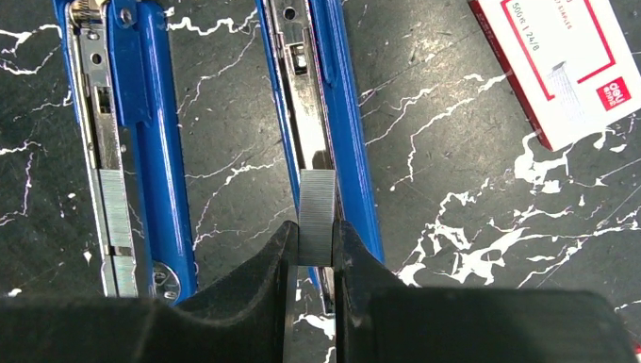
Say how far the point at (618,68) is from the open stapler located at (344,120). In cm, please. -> 10.5cm.
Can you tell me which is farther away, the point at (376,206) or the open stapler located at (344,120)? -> The point at (376,206).
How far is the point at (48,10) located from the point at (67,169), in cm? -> 7.3cm.
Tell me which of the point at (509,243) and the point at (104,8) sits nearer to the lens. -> The point at (104,8).
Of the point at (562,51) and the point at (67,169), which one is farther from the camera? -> The point at (67,169).
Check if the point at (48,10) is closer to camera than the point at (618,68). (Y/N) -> N.
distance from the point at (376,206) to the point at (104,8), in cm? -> 13.4cm.
